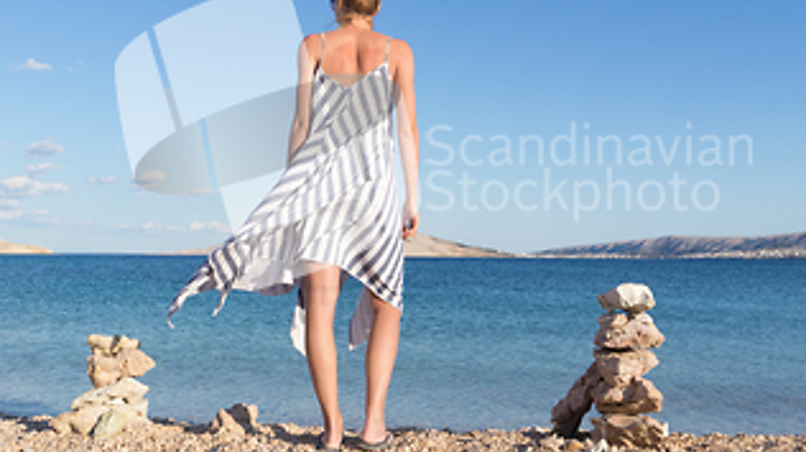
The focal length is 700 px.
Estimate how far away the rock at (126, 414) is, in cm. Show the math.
Endpoints: (105, 415), (147, 415)
Real span ≈ 33.1 cm
Apparent span = 147 - 105 = 42 px
Distance from the camera = focal length × real span / apparent span = 700 × 33.1 / 42 = 551.7 cm
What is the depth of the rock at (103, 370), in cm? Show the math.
Endpoints: (86, 370), (122, 370)
Real span ≈ 29.5 cm
Apparent span = 122 - 86 = 36 px
Distance from the camera = focal length × real span / apparent span = 700 × 29.5 / 36 = 573.6 cm
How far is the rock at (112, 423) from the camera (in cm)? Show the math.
Endpoints: (90, 436), (126, 413)
Real span ≈ 31.4 cm
Apparent span = √((126 - 90)² + (436 - 413)²) = 43 px
Distance from the camera = focal length × real span / apparent span = 700 × 31.4 / 43 = 511.2 cm
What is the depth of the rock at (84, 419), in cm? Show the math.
Endpoints: (52, 424), (108, 407)
Real span ≈ 44.3 cm
Apparent span = √((108 - 52)² + (424 - 407)²) = 59 px
Distance from the camera = focal length × real span / apparent span = 700 × 44.3 / 59 = 525.6 cm
